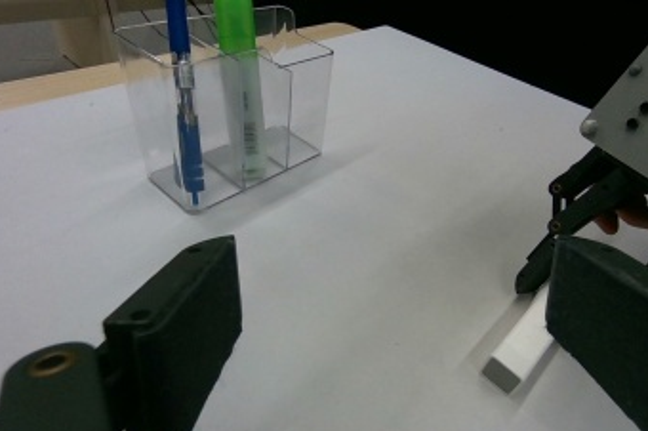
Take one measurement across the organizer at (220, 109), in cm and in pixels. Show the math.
Actual span ≈ 13.2 cm
Opposite edges: (135, 123), (328, 87)
Span in pixels = √((328 - 135)² + (123 - 87)²) = 196 px
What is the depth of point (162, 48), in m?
0.255
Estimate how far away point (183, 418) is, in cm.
7.2
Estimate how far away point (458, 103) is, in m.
0.470
